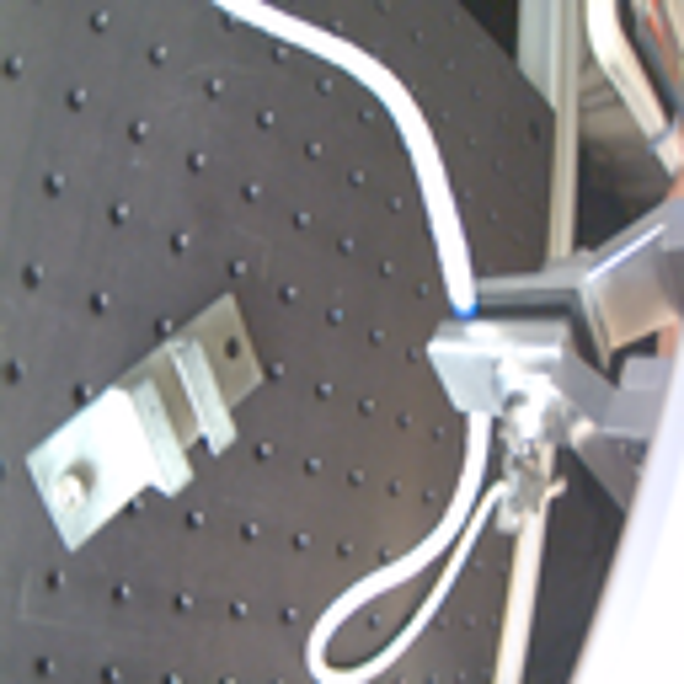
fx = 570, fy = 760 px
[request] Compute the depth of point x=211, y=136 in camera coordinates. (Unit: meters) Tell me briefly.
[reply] Point x=211, y=136 sits 0.210 meters from the camera.
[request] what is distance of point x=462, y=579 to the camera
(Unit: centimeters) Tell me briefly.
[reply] The camera sees point x=462, y=579 at a depth of 29.7 centimeters.
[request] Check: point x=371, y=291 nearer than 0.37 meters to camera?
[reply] Yes.
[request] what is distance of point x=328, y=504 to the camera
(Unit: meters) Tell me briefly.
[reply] From the lens, point x=328, y=504 is about 0.243 meters away.
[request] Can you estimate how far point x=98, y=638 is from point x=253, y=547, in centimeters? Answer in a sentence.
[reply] The segment joining point x=253, y=547 and point x=98, y=638 has a length of 6.7 centimeters.
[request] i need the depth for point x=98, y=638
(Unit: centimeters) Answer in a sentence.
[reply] The estimated depth of point x=98, y=638 from the camera is 18.1 centimeters.
